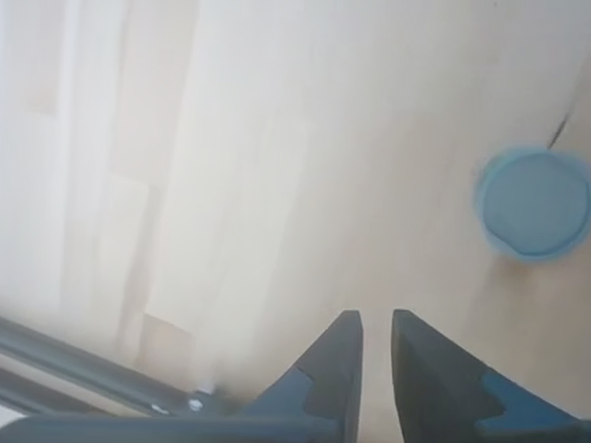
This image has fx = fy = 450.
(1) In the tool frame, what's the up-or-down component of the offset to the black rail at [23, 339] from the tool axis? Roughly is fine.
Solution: down 148 millimetres
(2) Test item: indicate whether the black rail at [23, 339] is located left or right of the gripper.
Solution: left
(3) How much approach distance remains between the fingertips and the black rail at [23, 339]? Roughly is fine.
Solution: 237 millimetres
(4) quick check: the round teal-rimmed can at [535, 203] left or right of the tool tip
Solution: right
